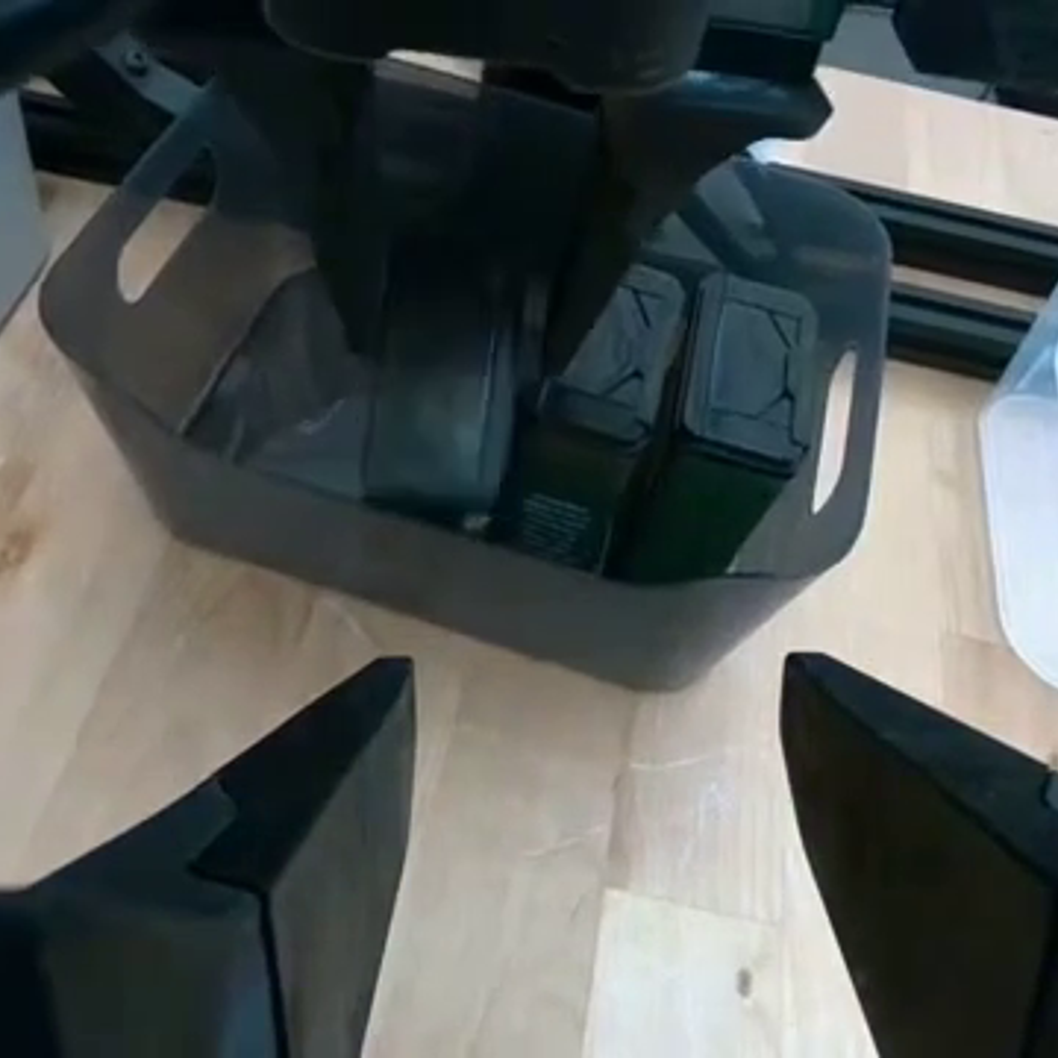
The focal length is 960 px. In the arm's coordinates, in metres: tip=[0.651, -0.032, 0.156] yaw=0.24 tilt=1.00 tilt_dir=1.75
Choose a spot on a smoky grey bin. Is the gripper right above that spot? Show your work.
Smoky grey bin: at (706, 601)
Where the gripper would land: (487, 975)
Gap right in the image ~ 0.043 m
Gap up in the image ~ 0.067 m
Image right, in the arm's axes = (cos(yaw), sin(yaw)) = (cos(0.24), sin(0.24)) = (0.971, 0.238)
Image up, in the arm's axes = (-sin(yaw), cos(yaw)) = (-0.238, 0.971)
Move = gap right * image right + gap up * image up = 0.043 * (0.971, 0.238) + 0.067 * (-0.238, 0.971) = (0.026, 0.075) m
New position = tip + move = (0.651, -0.032) + (0.026, 0.075) = (0.677, 0.043) m
Length of the move = sqrt(0.026**2 + 0.075**2) = 0.079 m
Lined up (within 0.02 m)? 0.079 >= 0.02, so no
